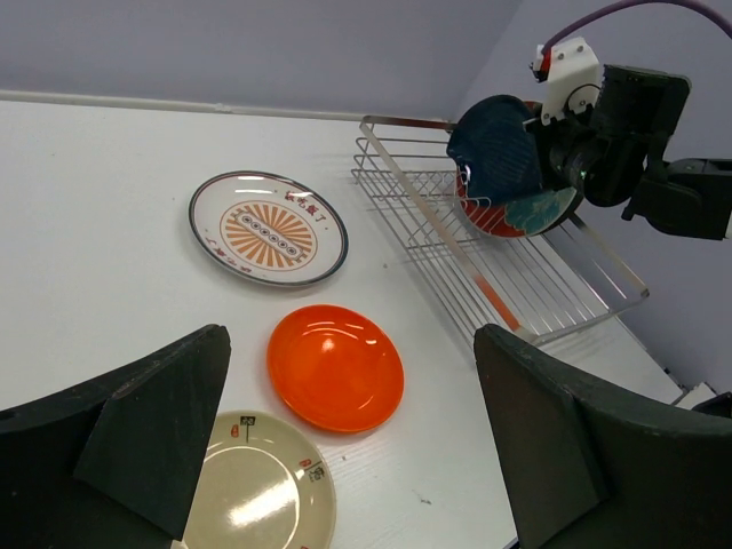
Prompt: Could you estimate how far pixel (277, 296) is from the camera? Answer in a sentence.
Response: It's about 514 millimetres away.

Prompt: Quick one: depth of pixel (557, 389)? Answer in a sentence.
Response: That's 88 millimetres.

Prompt: Estimate the distance from the camera to pixel (201, 46). Answer in a sentence.
Response: I'd say 652 millimetres.

